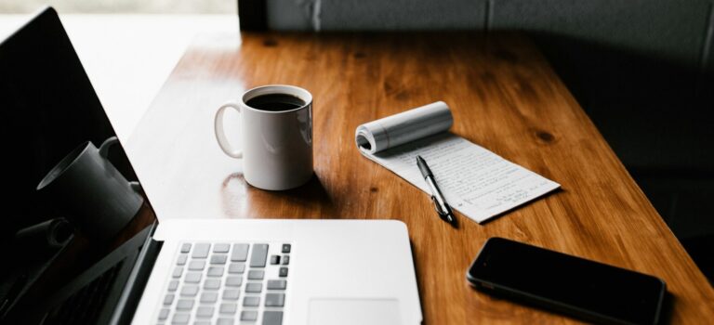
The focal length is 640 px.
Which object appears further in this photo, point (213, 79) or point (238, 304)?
point (213, 79)

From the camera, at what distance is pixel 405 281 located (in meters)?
0.66

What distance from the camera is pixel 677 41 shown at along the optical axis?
153 cm

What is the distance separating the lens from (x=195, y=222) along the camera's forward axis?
752 millimetres

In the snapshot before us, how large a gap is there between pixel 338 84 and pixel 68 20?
934 mm

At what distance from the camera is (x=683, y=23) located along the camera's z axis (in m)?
1.51

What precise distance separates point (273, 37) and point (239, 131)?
52cm

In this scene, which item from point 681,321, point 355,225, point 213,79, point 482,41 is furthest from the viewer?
point 482,41

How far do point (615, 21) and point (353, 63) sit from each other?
0.67 metres

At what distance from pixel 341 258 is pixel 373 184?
0.60 ft

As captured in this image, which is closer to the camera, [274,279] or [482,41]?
[274,279]

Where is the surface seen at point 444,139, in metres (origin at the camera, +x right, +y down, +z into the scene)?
(0.13, -0.03, 0.98)

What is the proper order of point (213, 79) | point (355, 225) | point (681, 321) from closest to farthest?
point (681, 321) → point (355, 225) → point (213, 79)

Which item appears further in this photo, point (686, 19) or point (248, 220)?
point (686, 19)

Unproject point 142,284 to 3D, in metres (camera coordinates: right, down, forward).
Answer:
(-0.21, 0.12, 0.64)

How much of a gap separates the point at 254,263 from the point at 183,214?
0.53 ft

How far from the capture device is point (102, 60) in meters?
1.73

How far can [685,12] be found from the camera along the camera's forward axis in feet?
4.91

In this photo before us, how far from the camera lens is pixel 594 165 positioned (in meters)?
0.90

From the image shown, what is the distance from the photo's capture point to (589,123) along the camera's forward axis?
3.37 feet

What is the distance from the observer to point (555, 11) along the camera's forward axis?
1.50m

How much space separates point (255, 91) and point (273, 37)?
25.5 inches

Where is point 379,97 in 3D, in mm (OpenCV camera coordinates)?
(40, -115, 1128)
